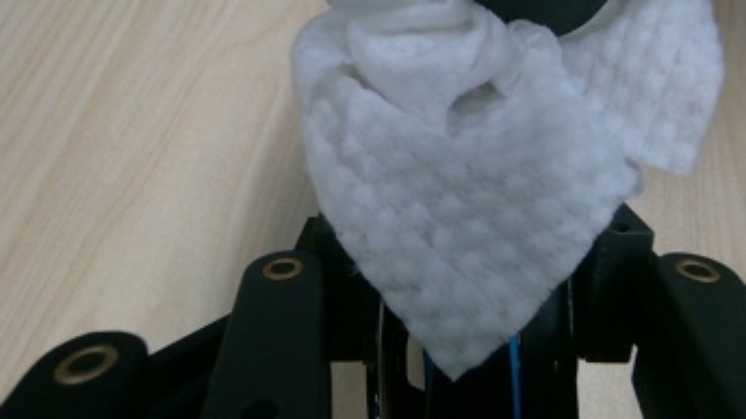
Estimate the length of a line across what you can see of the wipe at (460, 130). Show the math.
Actual size ≈ 5.5 cm
Edge pixels: (303, 144), (714, 108)
Size in pixels = √((714 − 303)² + (144 − 108)²) = 413 px
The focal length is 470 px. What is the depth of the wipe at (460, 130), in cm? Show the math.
Depth = focal length × actual size ÷ size in pixels = 470 × 5.5 ÷ 413 = 6.3 cm
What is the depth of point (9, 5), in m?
0.169
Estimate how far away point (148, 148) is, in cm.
15.0
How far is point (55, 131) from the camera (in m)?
0.152
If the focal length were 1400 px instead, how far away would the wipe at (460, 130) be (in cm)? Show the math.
Depth = focal length × actual size ÷ size in pixels = 1400 × 5.5 ÷ 413 = 18.6 cm
